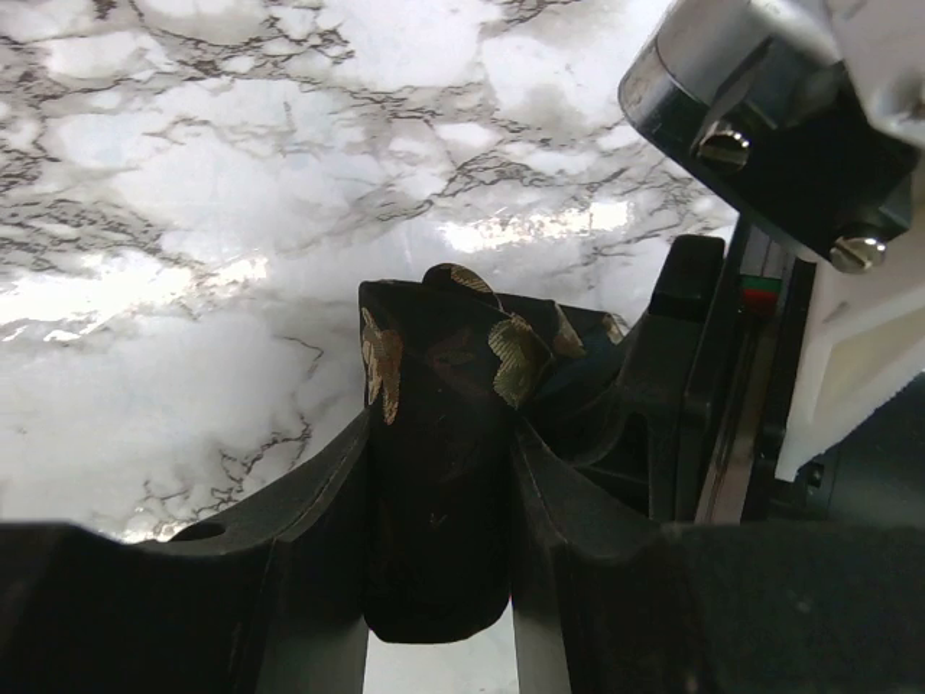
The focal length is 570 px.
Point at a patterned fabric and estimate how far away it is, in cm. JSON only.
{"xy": [464, 360], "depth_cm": 11.1}
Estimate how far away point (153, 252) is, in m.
0.179
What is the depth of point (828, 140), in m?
0.062
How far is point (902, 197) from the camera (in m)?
0.064
